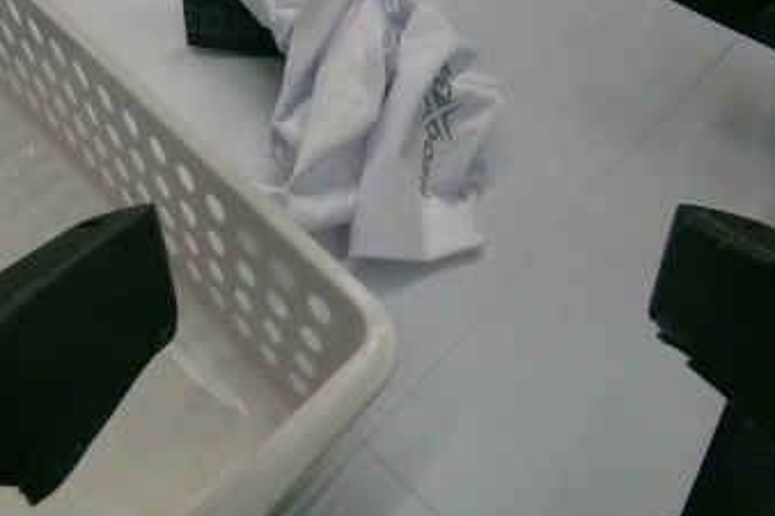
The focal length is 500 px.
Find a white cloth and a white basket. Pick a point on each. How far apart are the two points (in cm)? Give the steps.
White cloth: at (388, 106), depth ≈ 22.2 cm
White basket: at (303, 324), depth ≈ 14.5 cm
Gap across the image ≈ 9.2 cm
Depth gap = 22.2 - 14.5 = 7.7 cm
Straight-line distance = sqrt(gap across the image^2 + depth gap^2) = sqrt(9.2^2 + 7.7^2) = 12.0 cm
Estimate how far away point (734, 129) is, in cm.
38.2
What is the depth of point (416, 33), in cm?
23.9
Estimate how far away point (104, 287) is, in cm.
7.2
